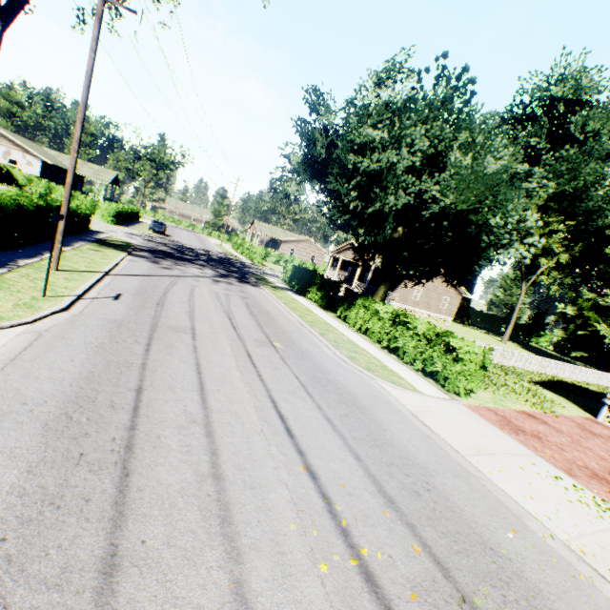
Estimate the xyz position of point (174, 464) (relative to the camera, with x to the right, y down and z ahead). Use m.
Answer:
(-1.84, 2.26, 4.32)

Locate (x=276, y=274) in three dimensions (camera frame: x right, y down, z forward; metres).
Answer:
(-3.28, -3.50, 35.59)

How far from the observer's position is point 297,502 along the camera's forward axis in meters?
4.35

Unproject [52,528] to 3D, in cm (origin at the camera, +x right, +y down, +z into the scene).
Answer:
(-254, 225, 307)

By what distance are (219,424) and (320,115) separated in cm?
1801

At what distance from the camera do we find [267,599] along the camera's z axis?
3.06m

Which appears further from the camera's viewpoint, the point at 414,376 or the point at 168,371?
the point at 414,376

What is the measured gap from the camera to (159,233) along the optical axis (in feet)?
133

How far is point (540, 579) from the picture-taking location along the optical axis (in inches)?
172

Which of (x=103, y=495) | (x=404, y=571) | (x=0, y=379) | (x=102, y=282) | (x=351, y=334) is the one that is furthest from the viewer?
(x=351, y=334)

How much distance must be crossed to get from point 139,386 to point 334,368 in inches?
240

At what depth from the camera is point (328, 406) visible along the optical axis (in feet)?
24.5

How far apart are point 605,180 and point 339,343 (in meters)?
39.4

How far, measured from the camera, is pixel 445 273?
15.9 meters

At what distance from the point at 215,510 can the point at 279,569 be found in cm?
101

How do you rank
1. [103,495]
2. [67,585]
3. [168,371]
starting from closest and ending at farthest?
[67,585], [103,495], [168,371]

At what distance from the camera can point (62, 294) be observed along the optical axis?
8.93 metres

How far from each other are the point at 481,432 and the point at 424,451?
3126 mm

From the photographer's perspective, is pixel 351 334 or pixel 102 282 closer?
pixel 102 282

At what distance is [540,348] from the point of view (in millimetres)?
54688

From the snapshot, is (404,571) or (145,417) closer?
(404,571)

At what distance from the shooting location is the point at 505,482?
654 centimetres

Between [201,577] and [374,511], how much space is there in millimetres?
2638
